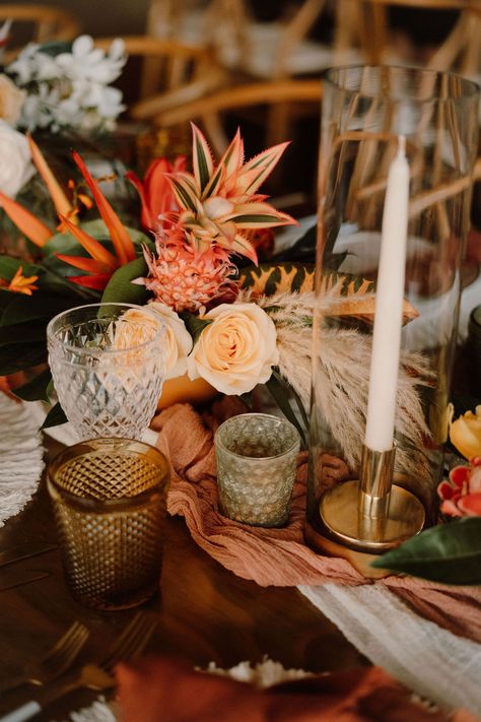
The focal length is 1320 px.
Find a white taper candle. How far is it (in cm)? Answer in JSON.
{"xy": [389, 307], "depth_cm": 88.7}
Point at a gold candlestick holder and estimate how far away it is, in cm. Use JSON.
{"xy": [366, 514], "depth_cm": 96.4}
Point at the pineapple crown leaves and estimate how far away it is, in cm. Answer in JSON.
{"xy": [226, 195], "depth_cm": 105.1}
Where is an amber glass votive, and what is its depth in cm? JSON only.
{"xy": [111, 519], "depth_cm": 89.6}
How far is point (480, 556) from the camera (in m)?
0.87
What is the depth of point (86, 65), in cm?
155.8
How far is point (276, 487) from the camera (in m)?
0.98
